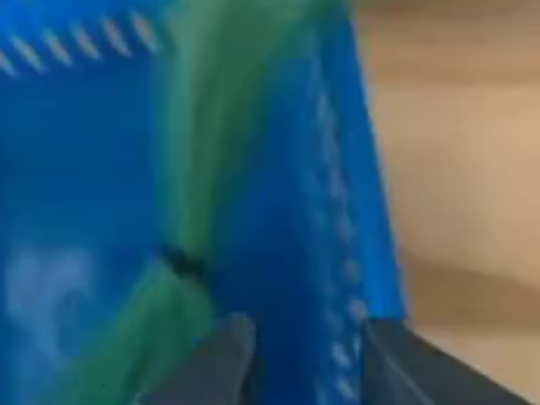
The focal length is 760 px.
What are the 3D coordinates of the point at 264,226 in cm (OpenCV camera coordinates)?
(-0.2, 0.6, 17.8)

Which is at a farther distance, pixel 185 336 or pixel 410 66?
pixel 410 66

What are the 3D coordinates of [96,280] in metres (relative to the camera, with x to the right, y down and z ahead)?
(-0.042, 0.019, 0.179)

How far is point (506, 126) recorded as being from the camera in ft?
0.60

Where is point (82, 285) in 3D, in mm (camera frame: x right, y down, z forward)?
(-45, 20, 179)

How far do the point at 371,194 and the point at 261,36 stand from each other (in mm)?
37

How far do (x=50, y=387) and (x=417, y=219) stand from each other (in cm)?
9.5

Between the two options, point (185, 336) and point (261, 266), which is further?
point (261, 266)

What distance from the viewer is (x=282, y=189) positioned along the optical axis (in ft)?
0.59

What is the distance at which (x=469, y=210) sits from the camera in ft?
0.59

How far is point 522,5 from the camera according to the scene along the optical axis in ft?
0.62

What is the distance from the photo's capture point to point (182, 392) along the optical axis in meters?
0.08

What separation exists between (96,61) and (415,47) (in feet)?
0.26

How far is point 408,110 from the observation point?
7.30 inches

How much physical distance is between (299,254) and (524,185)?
0.06 metres

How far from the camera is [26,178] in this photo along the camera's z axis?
0.18 metres

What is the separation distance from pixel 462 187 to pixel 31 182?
0.10 meters

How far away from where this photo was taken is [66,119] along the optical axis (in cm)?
18.6

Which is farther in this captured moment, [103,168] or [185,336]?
[103,168]

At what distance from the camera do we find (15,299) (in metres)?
0.18

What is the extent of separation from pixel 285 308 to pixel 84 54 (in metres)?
0.08
